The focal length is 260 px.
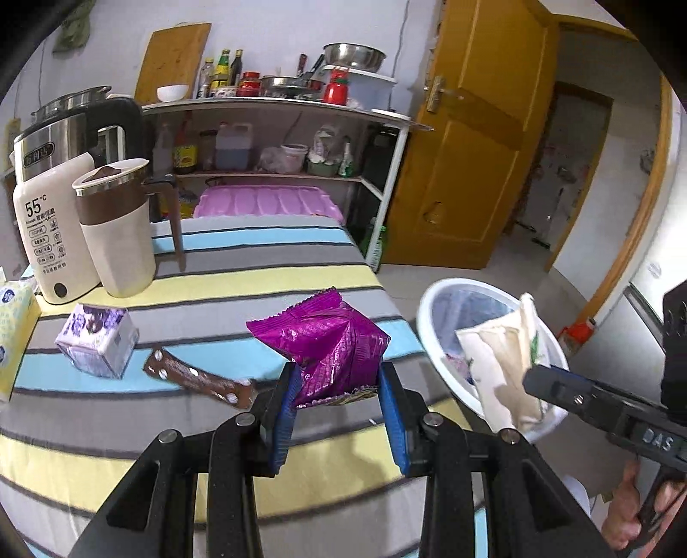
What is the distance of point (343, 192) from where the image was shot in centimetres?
135.4

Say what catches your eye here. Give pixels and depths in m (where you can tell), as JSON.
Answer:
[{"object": "yellow tissue pack", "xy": [15, 331]}, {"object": "brown lid", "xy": [107, 171]}, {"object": "small purple-printed milk carton", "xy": [97, 346]}, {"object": "pink storage box", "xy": [266, 202], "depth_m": 0.931}, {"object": "crumpled purple snack packet", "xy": [326, 344], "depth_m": 0.111}, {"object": "striped tablecloth", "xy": [258, 283], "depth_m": 0.286}]

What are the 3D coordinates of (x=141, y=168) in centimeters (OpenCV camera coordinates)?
(-19.0, -12.6, 17.4)

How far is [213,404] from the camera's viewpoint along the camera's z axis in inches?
6.74

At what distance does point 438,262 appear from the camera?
4.768ft

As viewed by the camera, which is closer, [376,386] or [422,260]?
[376,386]

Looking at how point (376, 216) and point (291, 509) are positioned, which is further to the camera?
point (376, 216)

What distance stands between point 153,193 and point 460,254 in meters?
1.559

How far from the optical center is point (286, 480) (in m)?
0.142

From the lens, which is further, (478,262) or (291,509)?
(478,262)

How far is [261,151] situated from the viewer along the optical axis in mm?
1021

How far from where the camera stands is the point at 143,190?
0.618 feet

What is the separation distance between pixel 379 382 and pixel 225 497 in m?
0.084

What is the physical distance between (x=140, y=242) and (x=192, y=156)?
3.202 feet

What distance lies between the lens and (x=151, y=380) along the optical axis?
169 millimetres

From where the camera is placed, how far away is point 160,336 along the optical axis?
20.3 centimetres

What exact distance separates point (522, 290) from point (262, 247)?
6.173 ft

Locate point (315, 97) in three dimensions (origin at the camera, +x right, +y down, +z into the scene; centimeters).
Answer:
(-8.8, -71.9, 73.0)
